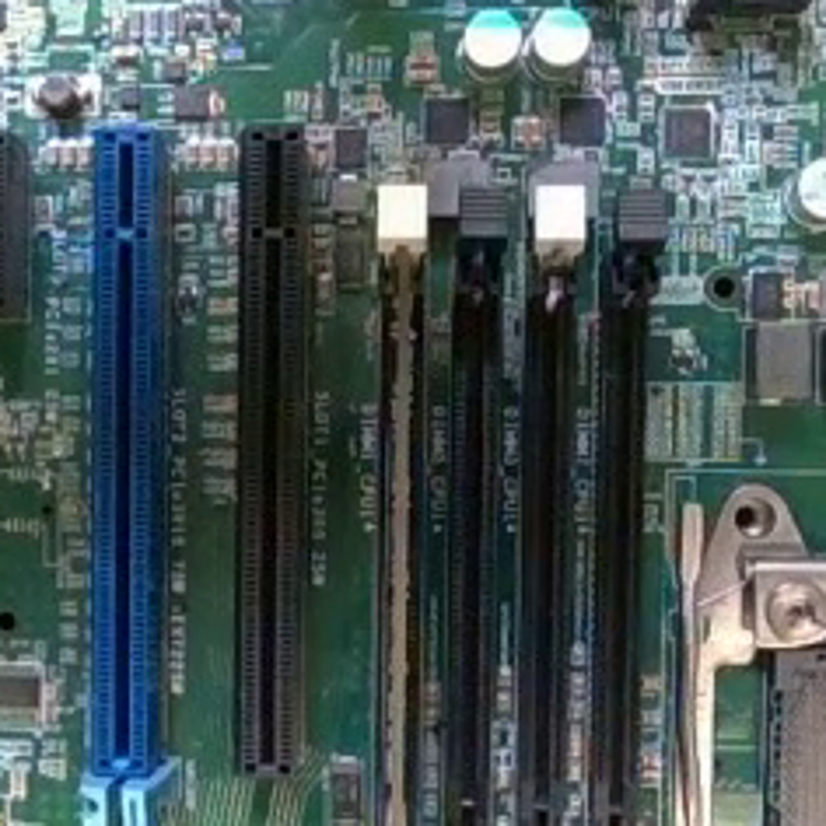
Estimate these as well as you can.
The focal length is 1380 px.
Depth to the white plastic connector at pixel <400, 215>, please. About 7.0 in.
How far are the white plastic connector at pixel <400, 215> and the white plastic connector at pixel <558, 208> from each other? About 0.8 in.
